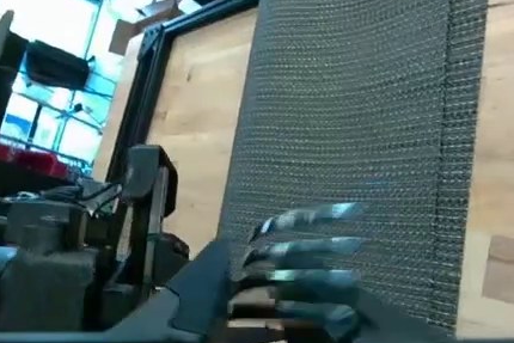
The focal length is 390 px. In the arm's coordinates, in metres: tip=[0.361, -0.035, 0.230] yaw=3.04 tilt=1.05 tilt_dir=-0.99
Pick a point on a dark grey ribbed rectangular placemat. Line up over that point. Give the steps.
Dark grey ribbed rectangular placemat: pixel (356, 127)
Where the gripper would land: (497, 308)
Error right in the image ≈ -0.076 m
Error up in the image ≈ 0.172 m
Image right, in the arm's axes = (cos(yaw), sin(yaw)) = (cos(3.04), sin(3.04)) = (-0.995, 0.101)
Image up, in the arm's axes = (-sin(yaw), cos(yaw)) = (-0.101, -0.995)
Move = error right · image right + error up · image up = -0.076 · (-0.995, 0.101) + 0.172 · (-0.101, -0.995) = (0.058, -0.179) m
Target = tip + move = (0.361, -0.035) + (0.058, -0.179) = (0.419, -0.214) m
Length of the move = √(0.058² + (-0.179)²) = 0.188 m
Lined up already (within 0.02 m)? 0.188 ≥ 0.02, so no
